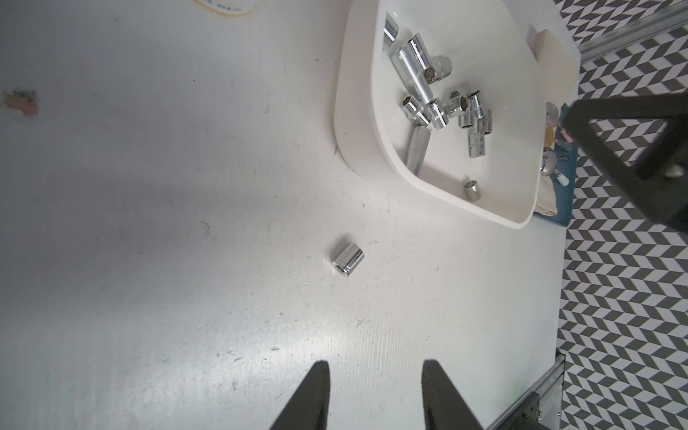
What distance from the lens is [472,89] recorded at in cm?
30.1

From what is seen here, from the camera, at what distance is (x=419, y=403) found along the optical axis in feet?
0.900

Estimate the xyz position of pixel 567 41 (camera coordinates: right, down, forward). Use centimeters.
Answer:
(47.1, -39.7, 54.8)

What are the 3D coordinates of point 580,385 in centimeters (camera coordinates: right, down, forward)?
(53.3, 35.9, 58.0)

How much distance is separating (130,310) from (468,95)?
36.2cm

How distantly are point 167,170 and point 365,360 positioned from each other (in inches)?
8.01

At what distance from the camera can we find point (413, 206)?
0.254 meters

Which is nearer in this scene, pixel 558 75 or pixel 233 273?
pixel 233 273

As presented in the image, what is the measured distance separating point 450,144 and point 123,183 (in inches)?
11.61

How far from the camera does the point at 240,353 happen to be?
157mm

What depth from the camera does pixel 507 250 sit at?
399 mm

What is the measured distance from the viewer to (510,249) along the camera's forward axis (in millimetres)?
406

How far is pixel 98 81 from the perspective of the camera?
11.3 cm

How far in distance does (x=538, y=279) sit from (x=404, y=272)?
42.1 centimetres

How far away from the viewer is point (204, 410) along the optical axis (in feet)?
0.478

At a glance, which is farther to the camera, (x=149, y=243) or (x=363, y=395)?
(x=363, y=395)

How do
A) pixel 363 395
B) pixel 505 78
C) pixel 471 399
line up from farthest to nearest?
pixel 471 399, pixel 505 78, pixel 363 395

